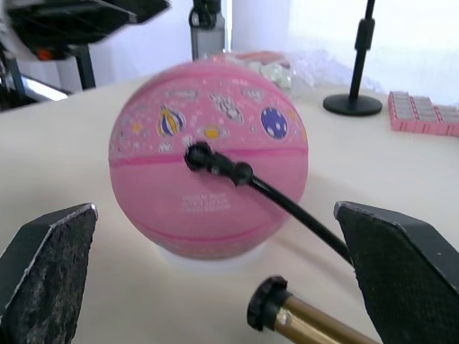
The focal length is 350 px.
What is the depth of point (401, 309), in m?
0.072
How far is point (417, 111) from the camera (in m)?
0.589
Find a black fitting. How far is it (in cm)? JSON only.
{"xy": [201, 158], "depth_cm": 23.6}
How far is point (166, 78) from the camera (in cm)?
27.7
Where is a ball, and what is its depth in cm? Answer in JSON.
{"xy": [194, 214], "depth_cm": 26.0}
